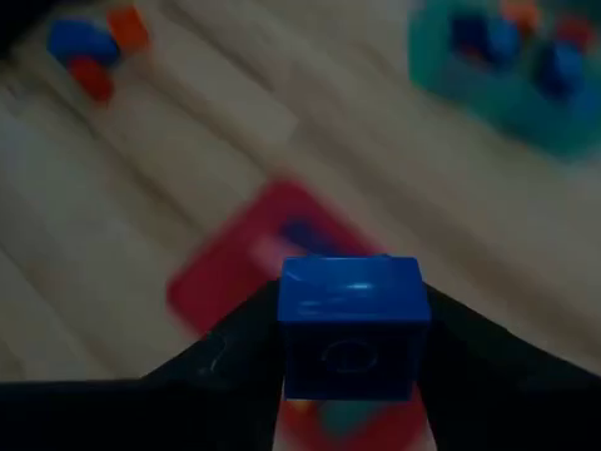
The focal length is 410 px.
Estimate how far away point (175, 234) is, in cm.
35.8
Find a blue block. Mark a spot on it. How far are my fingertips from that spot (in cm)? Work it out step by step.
Where the fingertips would meet: at (350, 297), depth ~ 10.9 cm
Blue block: at (351, 301), depth ~ 8.3 cm
Forward = object depth - fingertip depth = 8.3 - 10.9 = -2.6 cm
Right of the fingertips ~ -0.2 cm
Down from the fingertips ~ -0.4 cm
Straight-line distance = sqrt(forward**2 + right**2 + down**2) = sqrt((-2.6)**2 + (-0.2)**2 + (-0.4)**2) = 2.6 cm
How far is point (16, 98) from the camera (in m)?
0.417
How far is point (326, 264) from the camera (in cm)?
9.0
